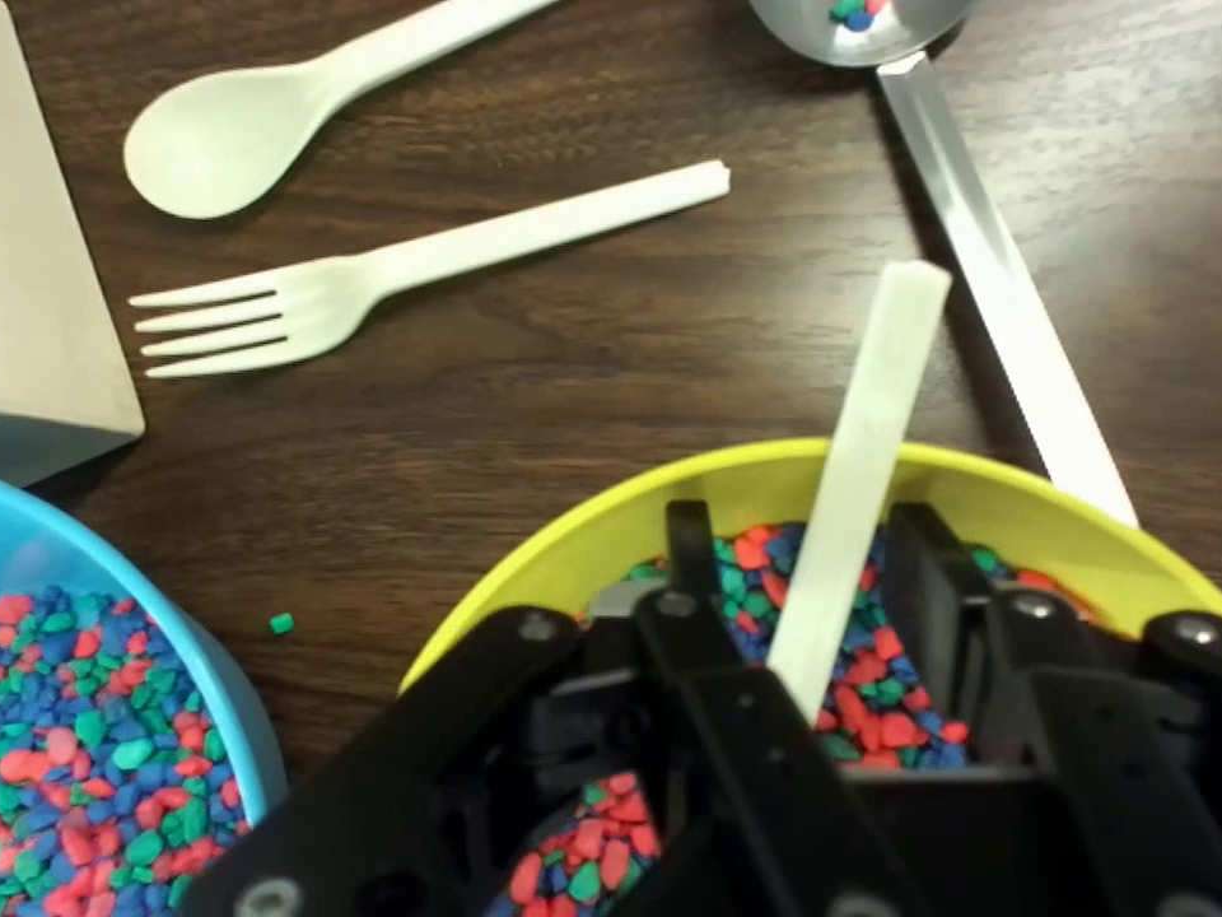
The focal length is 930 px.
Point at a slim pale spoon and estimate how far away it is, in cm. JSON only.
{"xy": [861, 473], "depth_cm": 15.7}
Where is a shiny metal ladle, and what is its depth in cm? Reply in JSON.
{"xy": [1010, 299], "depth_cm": 20.5}
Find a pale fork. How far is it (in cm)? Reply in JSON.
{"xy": [442, 255], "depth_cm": 23.0}
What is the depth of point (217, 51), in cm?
25.1
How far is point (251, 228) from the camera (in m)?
0.247
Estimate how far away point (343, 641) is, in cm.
23.6
